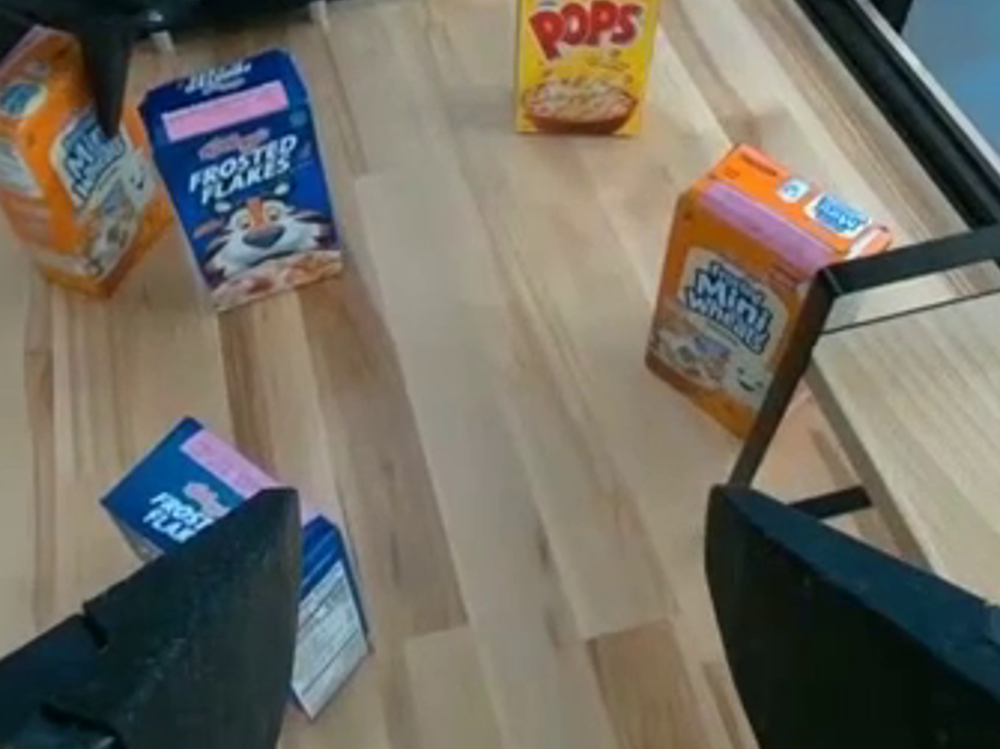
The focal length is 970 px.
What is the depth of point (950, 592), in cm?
7.7
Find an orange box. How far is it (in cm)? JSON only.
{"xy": [759, 228], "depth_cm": 37.2}
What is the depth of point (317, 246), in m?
0.508
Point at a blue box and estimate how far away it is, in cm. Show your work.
Position in the image: (231, 117)
Edges: (174, 203), (320, 157)
Span in the image = sqrt((320 - 174)^2 + (203 - 157)^2) = 153 px
Actual span: about 7.2 cm
Distance from the camera = focal length * actual span / span in the image = 970 * 7.2 / 153 = 45.6 cm
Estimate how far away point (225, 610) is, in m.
0.077
